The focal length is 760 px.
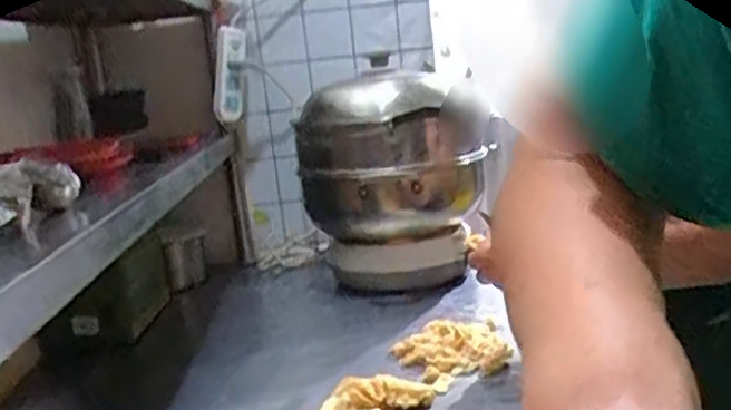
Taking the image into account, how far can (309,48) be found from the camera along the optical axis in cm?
161.6

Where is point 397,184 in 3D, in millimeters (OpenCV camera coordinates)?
(56, -37, 1356)

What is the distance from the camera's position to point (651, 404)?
0.231 meters

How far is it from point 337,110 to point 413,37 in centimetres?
37.5

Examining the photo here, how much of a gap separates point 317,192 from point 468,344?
1.372 ft

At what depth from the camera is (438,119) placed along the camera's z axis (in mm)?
1319

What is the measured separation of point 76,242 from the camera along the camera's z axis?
23.84 inches

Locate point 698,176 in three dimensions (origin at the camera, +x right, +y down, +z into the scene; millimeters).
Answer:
(135, -12, 310)

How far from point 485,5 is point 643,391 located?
1.528 m

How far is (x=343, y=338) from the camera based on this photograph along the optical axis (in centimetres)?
120.9

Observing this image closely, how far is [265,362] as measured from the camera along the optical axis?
1.156 metres

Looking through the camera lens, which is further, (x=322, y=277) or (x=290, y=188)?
(x=290, y=188)

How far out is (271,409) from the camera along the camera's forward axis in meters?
0.994

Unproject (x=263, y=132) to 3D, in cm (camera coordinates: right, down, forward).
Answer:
(-22.1, -15.8, 165.4)

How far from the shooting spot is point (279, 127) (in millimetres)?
1684

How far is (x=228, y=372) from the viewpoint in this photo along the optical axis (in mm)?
1132

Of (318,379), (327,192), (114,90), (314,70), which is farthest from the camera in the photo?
(314,70)

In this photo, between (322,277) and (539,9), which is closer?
(322,277)

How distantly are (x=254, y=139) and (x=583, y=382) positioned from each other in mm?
1450

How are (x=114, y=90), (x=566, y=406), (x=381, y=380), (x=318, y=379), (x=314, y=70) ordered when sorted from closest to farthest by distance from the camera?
1. (x=566, y=406)
2. (x=381, y=380)
3. (x=318, y=379)
4. (x=114, y=90)
5. (x=314, y=70)

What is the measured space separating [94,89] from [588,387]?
1.256 m

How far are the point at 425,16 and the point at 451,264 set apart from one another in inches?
22.75

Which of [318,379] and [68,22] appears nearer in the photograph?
[318,379]
